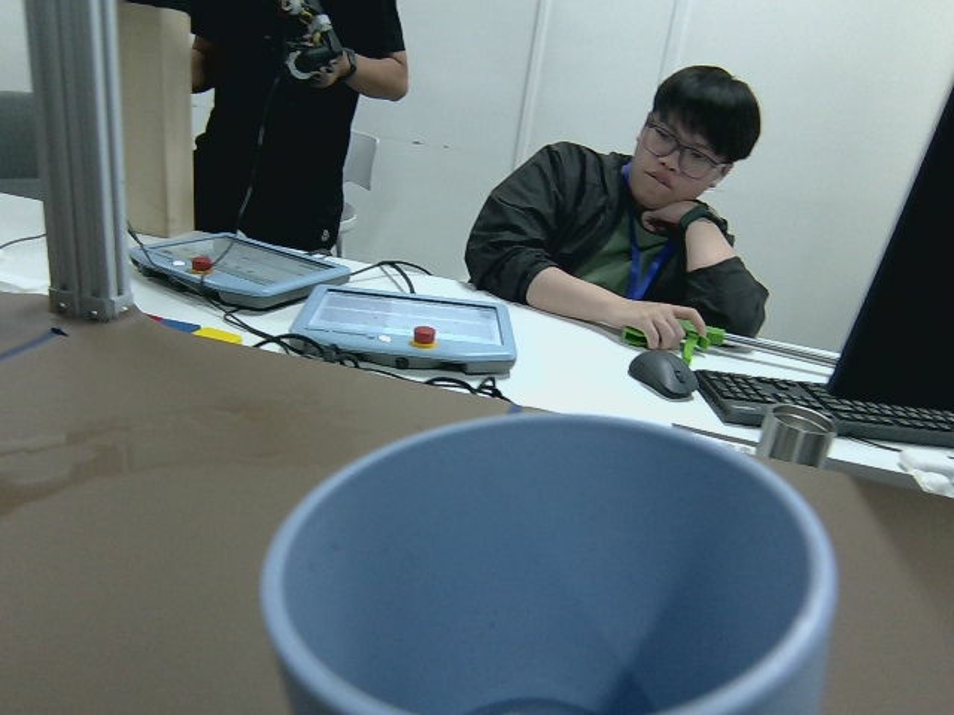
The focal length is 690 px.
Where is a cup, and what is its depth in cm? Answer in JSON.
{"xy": [541, 565], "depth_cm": 15.9}
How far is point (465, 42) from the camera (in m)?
2.307
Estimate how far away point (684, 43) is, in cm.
217.8
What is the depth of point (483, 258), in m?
1.245
